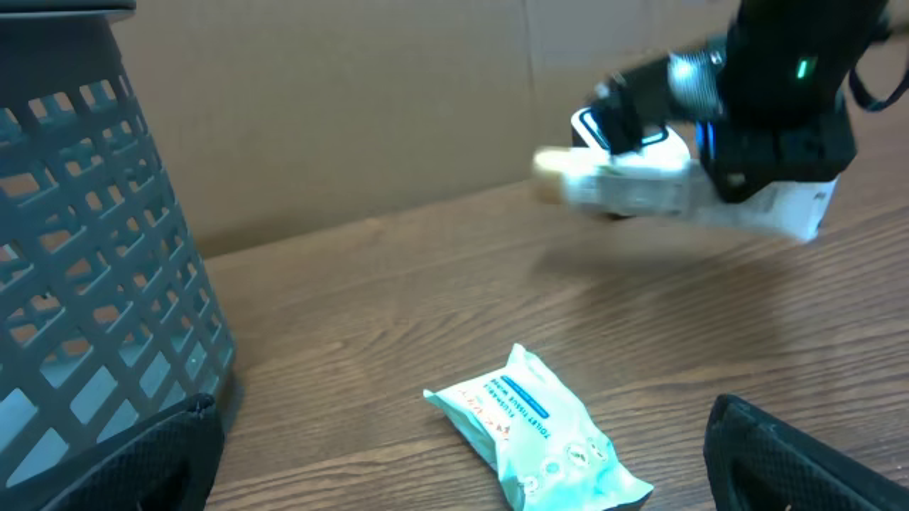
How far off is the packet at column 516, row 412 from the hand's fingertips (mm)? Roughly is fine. 177mm in a straight line.
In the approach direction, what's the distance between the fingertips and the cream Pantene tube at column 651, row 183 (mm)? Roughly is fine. About 257mm along the axis.
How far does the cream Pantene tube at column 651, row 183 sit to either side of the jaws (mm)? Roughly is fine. Best guess: 143mm to the right.
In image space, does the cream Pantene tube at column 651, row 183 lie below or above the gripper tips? In the picture, the cream Pantene tube at column 651, row 183 is above the gripper tips.
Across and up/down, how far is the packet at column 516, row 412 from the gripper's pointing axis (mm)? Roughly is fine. It's 34mm to the right and 121mm down.
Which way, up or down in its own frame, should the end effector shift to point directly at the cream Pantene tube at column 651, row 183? It's down.
